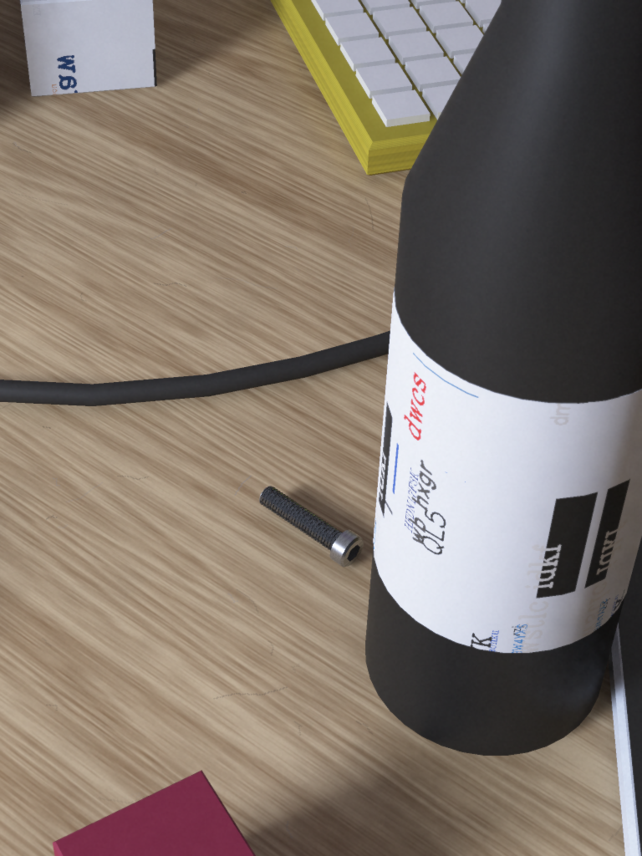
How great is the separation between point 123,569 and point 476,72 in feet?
0.608

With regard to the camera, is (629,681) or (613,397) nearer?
(613,397)

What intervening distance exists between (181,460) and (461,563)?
0.132 meters

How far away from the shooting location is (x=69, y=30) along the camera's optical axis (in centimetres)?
54.3

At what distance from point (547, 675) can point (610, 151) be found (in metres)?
0.134

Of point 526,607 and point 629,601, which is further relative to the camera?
point 629,601

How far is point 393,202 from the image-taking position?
0.518 m

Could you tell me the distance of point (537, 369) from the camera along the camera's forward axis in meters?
0.274

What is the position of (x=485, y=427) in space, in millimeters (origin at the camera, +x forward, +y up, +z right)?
(287, 0, 31)

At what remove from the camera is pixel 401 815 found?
13.63 inches

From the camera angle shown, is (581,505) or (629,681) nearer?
(581,505)

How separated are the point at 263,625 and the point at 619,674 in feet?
0.293

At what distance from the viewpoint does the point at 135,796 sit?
1.141 feet

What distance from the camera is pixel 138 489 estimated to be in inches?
16.44

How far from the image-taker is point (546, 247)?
25.9cm

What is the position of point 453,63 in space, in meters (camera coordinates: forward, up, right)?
(0.558, 0.135, 0.049)

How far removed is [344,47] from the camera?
22.00 inches
